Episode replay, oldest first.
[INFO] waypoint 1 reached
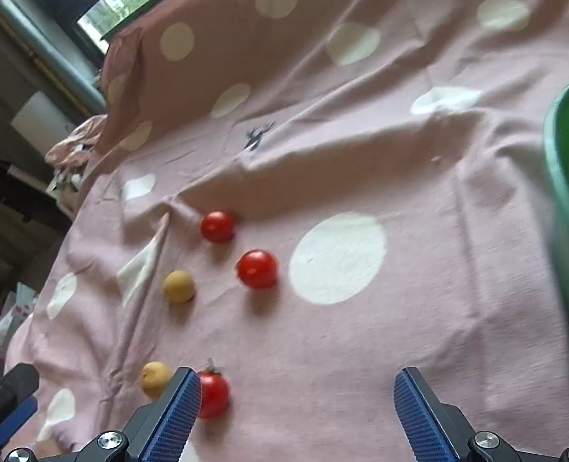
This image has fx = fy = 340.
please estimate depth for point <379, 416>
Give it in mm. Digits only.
147

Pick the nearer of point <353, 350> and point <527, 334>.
point <527, 334>

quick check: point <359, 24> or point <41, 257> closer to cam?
point <359, 24>

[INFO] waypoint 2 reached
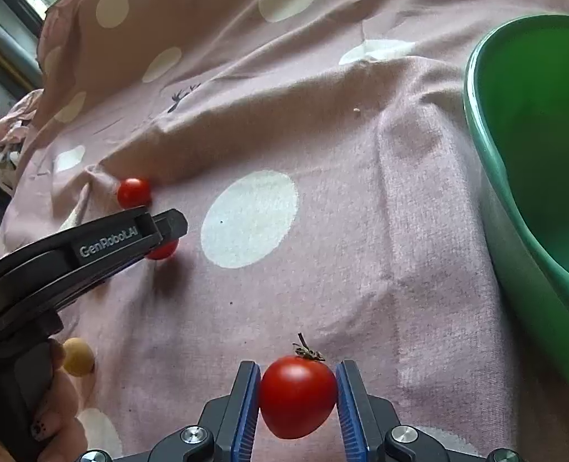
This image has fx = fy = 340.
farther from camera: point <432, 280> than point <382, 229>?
No

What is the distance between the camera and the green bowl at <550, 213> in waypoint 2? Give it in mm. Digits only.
137

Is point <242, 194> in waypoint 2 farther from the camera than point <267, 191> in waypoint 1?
No

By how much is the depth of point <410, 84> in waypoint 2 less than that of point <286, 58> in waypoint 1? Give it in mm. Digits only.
261

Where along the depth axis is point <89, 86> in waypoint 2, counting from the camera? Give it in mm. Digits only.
490

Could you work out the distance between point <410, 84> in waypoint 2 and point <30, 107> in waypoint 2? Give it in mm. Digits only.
767

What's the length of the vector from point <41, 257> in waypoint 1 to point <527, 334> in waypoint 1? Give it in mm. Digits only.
2243

